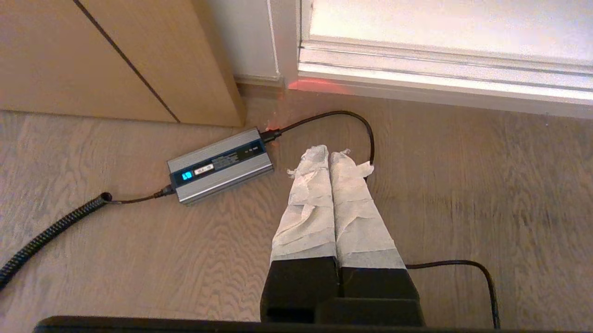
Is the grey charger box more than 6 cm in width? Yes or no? yes
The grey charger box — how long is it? about 22.8 cm
